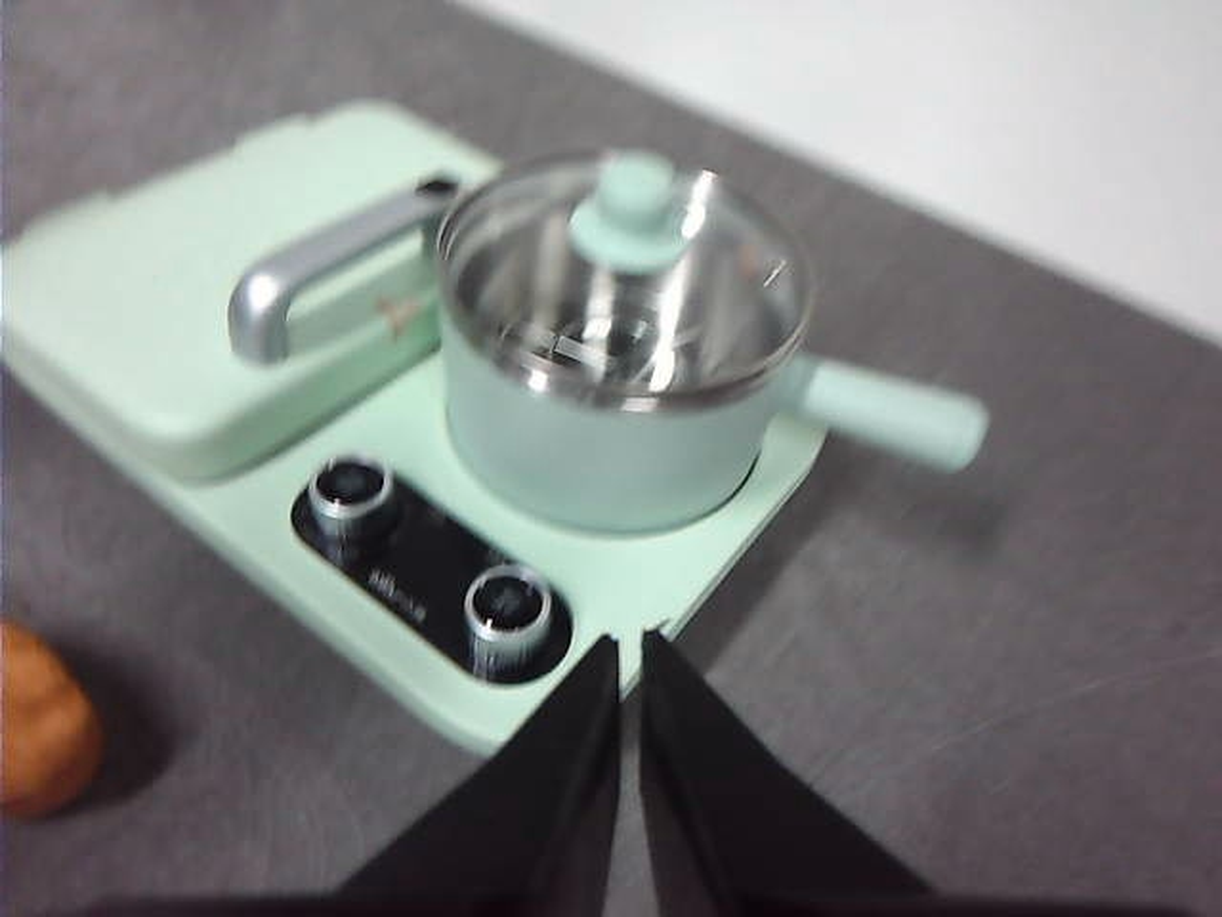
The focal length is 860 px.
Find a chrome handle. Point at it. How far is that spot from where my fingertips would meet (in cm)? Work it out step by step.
Where the fingertips would meet: pixel (633, 662), depth: about 12.3 cm
Chrome handle: pixel (260, 300), depth: about 35.4 cm
Forward = object depth - fingertip depth = 35.4 - 12.3 = 23.1 cm
Right of the fingertips: about -15.1 cm
Down from the fingertips: about -9.3 cm
Straight-line distance = sqrt(forward^2 + right^2 + down^2) = sqrt(23.1^2 + (-15.1)^2 + (-9.3)^2) = 29.1 cm
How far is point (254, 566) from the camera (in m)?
0.349
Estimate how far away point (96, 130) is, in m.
0.619
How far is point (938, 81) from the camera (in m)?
0.658
